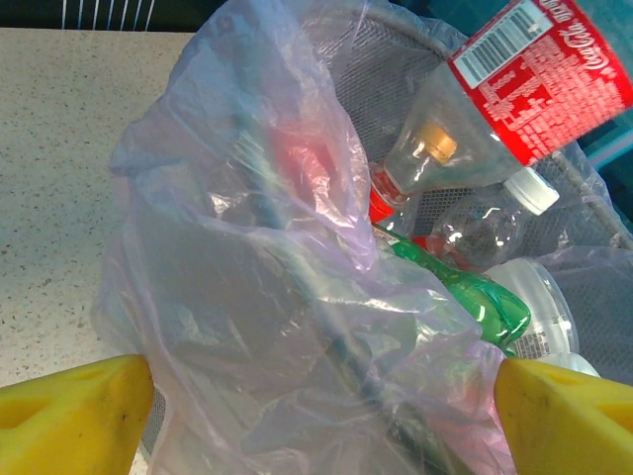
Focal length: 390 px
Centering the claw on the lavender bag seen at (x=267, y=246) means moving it 1.2 cm to the left and 3.3 cm up.
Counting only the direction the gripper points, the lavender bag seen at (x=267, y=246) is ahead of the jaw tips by 0.6 cm.
